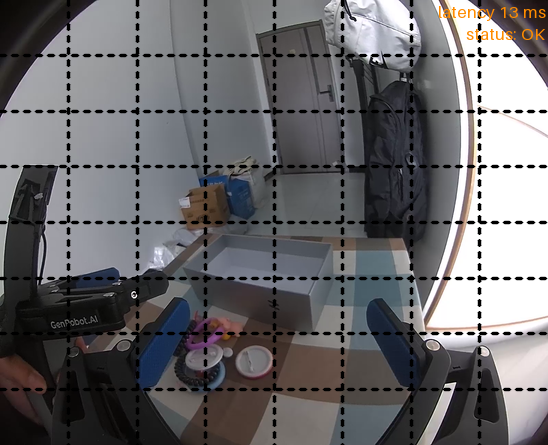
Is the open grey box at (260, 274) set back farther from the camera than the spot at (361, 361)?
Yes.
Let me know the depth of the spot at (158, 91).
Around 92.3 cm.
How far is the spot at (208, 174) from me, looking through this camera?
Around 156.2 cm.
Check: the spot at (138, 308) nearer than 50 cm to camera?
Yes.
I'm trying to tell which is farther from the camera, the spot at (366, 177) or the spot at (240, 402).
The spot at (366, 177).
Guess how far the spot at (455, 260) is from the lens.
Around 32.7 cm.
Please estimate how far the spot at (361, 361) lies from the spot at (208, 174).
Around 165.6 cm.
